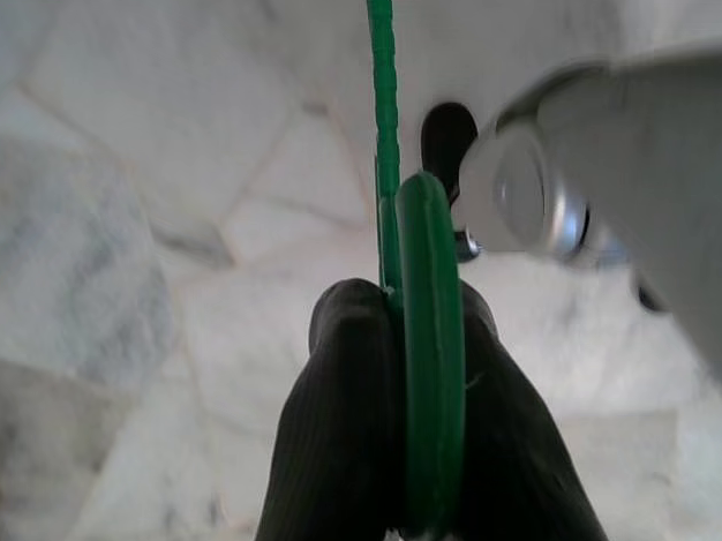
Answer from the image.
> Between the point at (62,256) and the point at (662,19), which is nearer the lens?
point at (662,19)
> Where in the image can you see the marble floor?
(127,224)
